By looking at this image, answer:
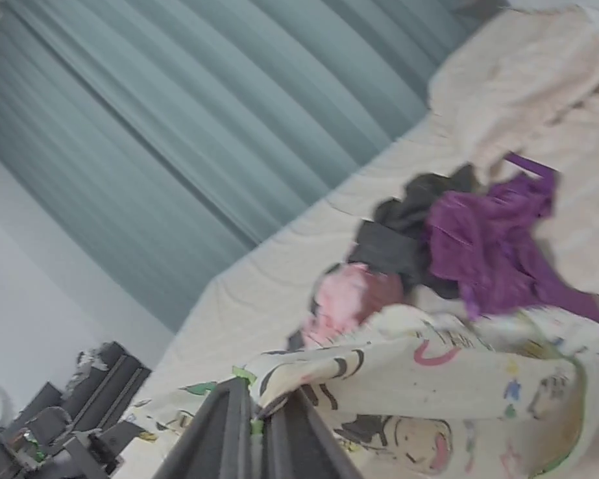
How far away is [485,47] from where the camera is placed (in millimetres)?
830

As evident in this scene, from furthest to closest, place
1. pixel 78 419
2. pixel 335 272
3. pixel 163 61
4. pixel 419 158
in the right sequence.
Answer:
1. pixel 78 419
2. pixel 163 61
3. pixel 419 158
4. pixel 335 272

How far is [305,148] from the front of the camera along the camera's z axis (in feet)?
5.372

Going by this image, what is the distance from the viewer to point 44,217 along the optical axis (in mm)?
2562

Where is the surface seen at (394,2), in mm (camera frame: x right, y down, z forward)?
(439, -986, 1216)

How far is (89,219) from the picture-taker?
2428 millimetres

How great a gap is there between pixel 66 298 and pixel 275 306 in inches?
95.92

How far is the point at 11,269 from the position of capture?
2.438 metres

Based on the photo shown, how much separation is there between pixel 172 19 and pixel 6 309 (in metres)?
2.798

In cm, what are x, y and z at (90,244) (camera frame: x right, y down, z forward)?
(-184.3, 7.3, 262.5)

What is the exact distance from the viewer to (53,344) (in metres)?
2.470

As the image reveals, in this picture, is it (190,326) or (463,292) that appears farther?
(190,326)

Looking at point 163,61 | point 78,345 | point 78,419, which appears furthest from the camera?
point 78,345

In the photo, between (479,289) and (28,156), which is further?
(28,156)

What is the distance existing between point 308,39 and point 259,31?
23.4 centimetres

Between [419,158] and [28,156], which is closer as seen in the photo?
[419,158]

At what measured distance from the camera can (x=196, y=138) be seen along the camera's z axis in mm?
1751

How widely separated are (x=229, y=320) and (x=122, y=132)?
1419mm

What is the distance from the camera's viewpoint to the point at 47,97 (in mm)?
1823

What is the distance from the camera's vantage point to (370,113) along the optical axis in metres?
1.459

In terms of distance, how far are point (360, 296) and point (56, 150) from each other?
2.603m

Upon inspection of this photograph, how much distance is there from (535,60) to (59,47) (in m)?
2.397

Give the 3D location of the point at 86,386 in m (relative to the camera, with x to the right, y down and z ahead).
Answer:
(-1.664, 1.232, 2.267)
